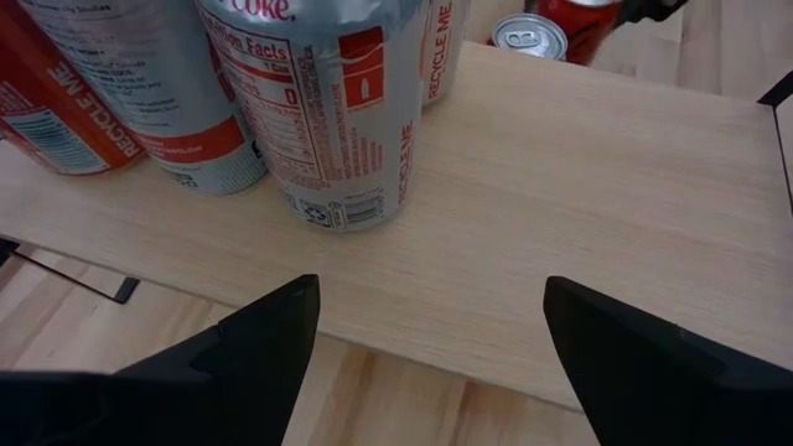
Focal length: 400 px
If both were identical tools, which would look larger to this wrist camera, the red can at pixel (585, 17) or the white can at pixel (447, 25)?
Answer:
the white can
If the image were flipped only top to bottom, which side of the red can at pixel (585, 17) would the white can at pixel (447, 25) be on, right or left?
Answer:
left
Pushing the red can at pixel (585, 17) leftward: does that bring it nearer the image centre?
Answer:
yes
If the silver can at pixel (527, 35) were perfectly sharp in this shot, would any blur on the white can at pixel (447, 25) come from it being behind the focus or in front of the focus?
Answer:
in front of the focus
